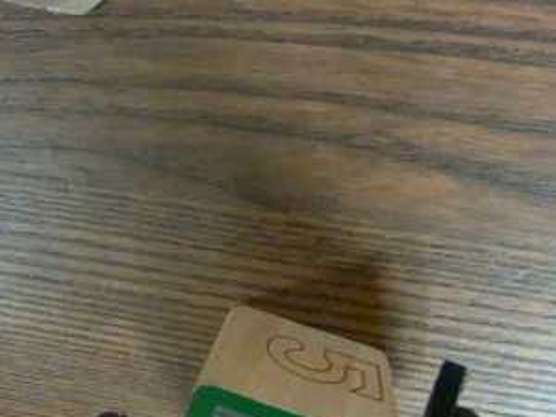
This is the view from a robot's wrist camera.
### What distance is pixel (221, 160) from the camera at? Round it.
4 inches

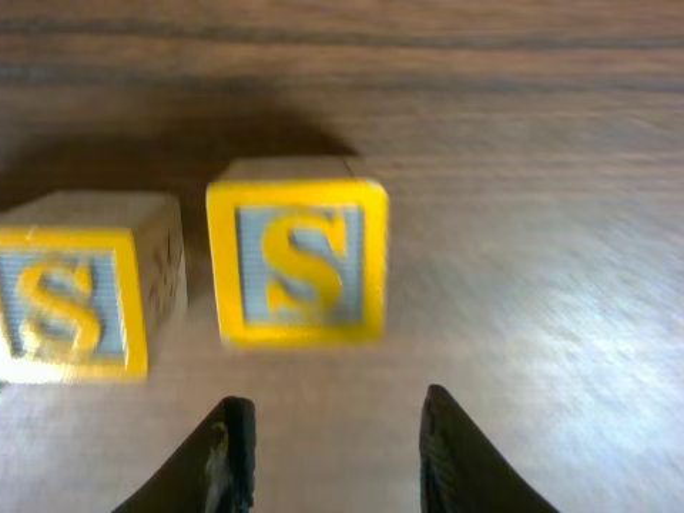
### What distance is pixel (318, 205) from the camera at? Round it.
3 inches

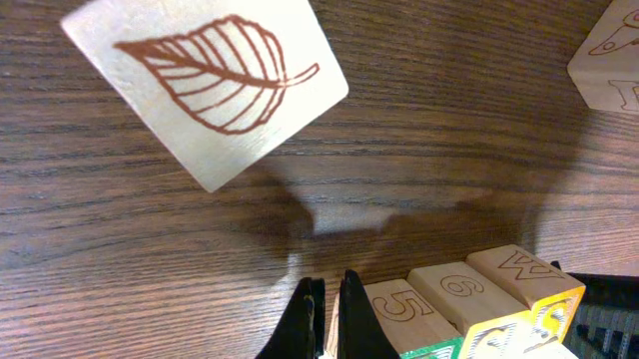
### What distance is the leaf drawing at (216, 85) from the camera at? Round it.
2 inches

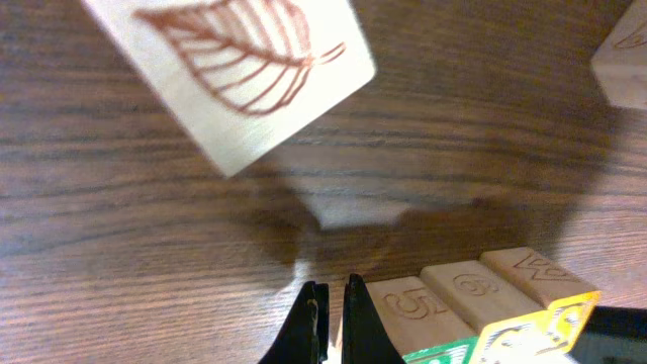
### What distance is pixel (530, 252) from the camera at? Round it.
6 inches

